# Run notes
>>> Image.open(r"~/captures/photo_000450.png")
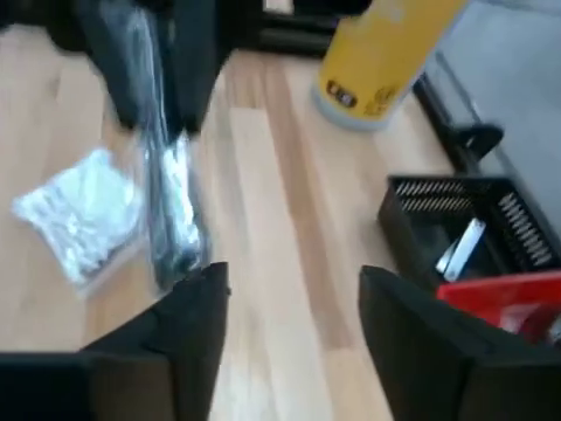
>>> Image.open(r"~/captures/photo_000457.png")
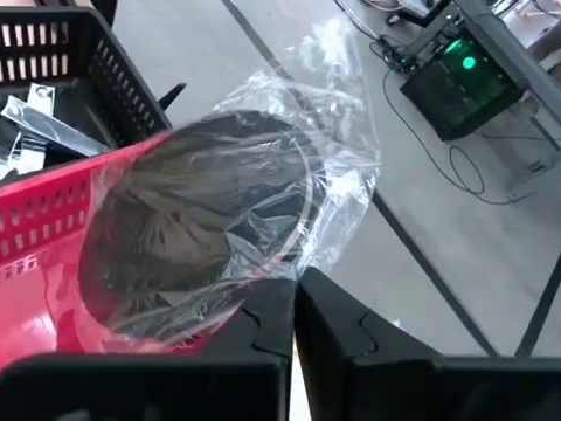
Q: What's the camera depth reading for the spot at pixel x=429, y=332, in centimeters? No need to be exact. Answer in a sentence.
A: The depth is 159 cm.
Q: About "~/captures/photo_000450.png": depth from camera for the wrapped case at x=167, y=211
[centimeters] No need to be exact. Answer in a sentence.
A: I'd estimate 10 cm.
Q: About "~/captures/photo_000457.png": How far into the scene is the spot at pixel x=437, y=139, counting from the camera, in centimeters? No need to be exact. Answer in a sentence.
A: The depth is 245 cm.
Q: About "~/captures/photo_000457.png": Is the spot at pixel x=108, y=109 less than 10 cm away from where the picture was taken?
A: nope
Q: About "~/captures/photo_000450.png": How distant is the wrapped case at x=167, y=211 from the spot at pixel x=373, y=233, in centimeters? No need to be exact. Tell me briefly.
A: Approximately 31 cm.
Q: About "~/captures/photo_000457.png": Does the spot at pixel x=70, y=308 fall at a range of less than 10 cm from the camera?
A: nope
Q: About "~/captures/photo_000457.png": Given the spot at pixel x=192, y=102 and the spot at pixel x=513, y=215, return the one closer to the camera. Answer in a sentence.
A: That would be the spot at pixel x=192, y=102.
